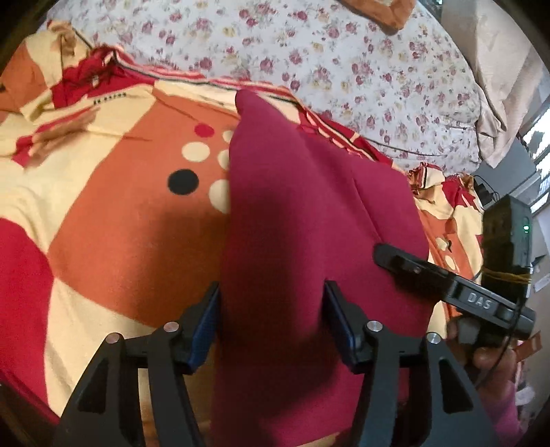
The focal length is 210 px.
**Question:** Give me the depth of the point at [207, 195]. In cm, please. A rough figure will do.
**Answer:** 17 cm

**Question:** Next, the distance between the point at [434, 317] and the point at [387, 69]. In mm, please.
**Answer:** 533 mm

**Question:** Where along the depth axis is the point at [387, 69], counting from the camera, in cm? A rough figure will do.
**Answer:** 34 cm

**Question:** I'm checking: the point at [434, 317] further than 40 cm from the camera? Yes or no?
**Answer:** No

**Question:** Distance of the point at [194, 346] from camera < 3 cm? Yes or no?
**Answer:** No

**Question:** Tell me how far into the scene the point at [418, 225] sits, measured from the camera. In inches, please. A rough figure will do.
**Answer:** 7 in

